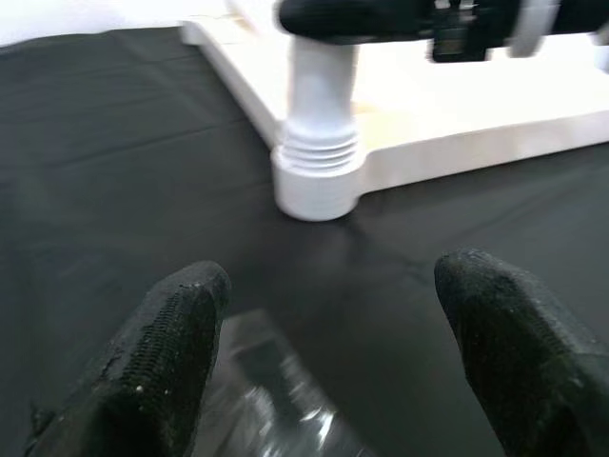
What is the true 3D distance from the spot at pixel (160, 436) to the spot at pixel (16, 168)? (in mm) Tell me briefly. I'd say 303 mm.
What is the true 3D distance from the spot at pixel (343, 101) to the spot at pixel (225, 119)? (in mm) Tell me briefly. I'd say 176 mm.
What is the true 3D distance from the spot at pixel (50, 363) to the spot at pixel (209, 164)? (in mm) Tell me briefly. I'd say 173 mm.
